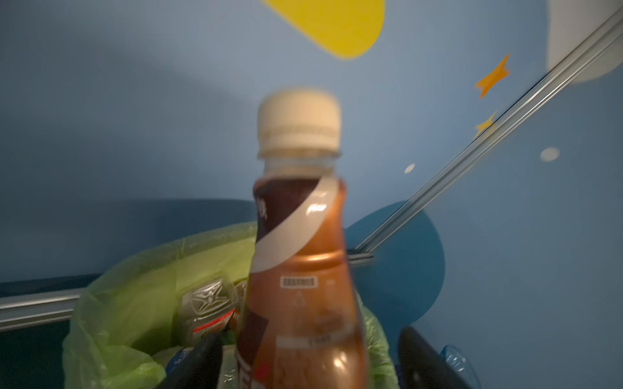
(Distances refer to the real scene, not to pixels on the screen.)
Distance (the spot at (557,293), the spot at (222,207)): 66.5 centimeters
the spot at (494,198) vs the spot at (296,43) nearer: the spot at (296,43)
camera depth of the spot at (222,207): 33.6 centimeters
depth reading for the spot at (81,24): 14.3 centimeters
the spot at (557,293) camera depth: 43.8 centimeters
